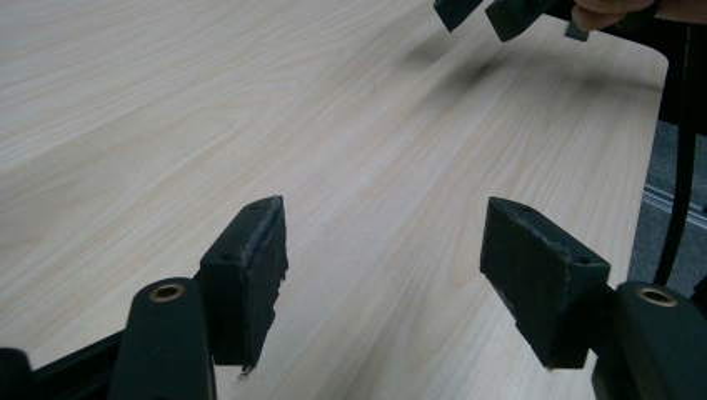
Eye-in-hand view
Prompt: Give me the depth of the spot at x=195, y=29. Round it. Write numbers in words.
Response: Thirty centimetres.

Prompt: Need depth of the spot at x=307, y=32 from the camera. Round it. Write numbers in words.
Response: Thirty-one centimetres.

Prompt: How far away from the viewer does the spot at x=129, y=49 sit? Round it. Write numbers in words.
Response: Twenty-eight centimetres.

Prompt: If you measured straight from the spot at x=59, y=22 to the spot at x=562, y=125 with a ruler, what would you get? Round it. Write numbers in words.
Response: Forty centimetres.

